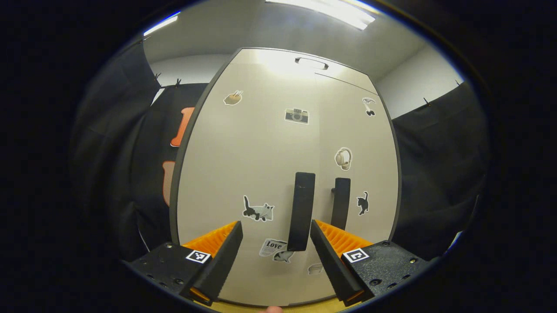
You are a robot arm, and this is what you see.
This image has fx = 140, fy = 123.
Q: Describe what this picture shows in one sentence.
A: A wide fisheye view shows a gripper with orange-lined fingers in front of a pale cabinet with dark handles and several stickers, with dark curtains on both sides.
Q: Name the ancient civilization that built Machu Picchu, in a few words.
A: The Inca civilization
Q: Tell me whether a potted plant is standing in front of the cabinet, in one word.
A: No
Q: Distance of the pale beige two-door cabinet near <261, 152> from the lens?
A: About 24 centimeters.
Q: Estimate how far from the lens the spot at pixel <310, 151> is.
A: About 26 centimeters.
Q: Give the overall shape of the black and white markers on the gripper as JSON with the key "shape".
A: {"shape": "square"}
Q: What's the as-the-crow-flies distance from the spot at pixel <280, 239> to the spot at pixel <195, 208>?
A: About 16 centimeters.
